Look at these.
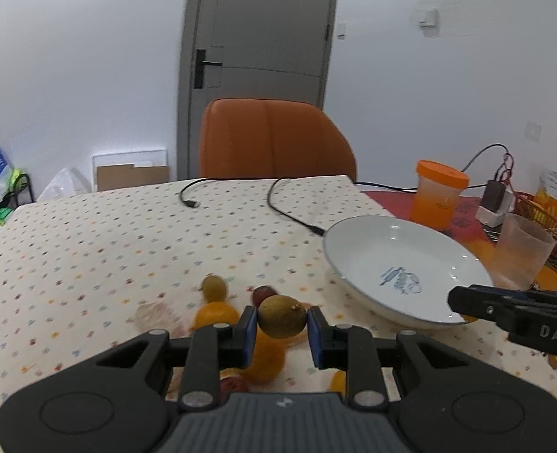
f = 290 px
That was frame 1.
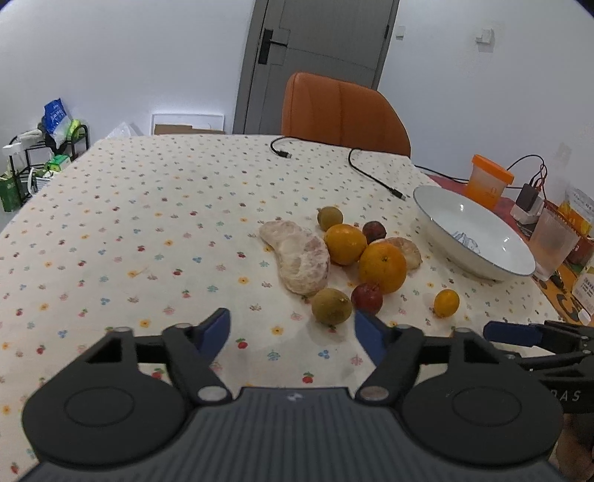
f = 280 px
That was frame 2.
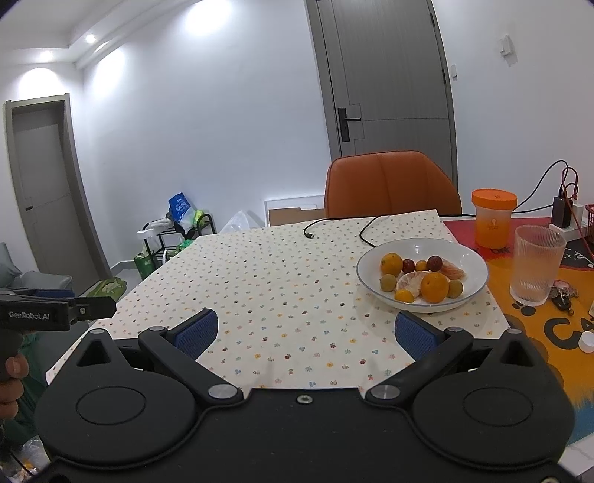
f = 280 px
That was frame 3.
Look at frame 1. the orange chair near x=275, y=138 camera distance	29 inches
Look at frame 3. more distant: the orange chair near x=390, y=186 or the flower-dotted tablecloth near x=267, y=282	The orange chair
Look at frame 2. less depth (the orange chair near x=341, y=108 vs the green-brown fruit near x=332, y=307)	The green-brown fruit
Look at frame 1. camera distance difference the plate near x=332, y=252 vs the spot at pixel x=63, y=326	4 inches
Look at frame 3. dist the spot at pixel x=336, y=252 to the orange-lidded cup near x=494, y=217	13 inches
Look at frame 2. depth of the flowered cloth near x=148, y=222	9 inches
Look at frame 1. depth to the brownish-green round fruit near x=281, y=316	5 inches
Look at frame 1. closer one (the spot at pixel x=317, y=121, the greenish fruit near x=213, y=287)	The greenish fruit near x=213, y=287
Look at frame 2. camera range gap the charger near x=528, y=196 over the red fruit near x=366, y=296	12 inches
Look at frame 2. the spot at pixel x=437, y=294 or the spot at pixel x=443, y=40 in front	The spot at pixel x=437, y=294
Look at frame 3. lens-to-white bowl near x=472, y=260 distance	15 inches
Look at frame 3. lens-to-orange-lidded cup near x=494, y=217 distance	17 inches
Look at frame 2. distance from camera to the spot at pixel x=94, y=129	51 inches
